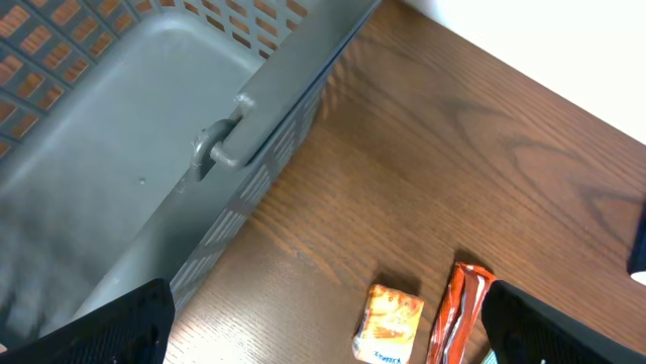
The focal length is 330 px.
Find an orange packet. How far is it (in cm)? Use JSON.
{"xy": [385, 338], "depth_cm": 32.1}
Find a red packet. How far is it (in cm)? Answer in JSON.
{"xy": [471, 279], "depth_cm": 34.7}
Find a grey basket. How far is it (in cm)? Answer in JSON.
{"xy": [131, 74], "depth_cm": 34.0}
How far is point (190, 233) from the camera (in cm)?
14.3
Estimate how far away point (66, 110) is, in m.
0.319
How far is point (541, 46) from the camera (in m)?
0.379
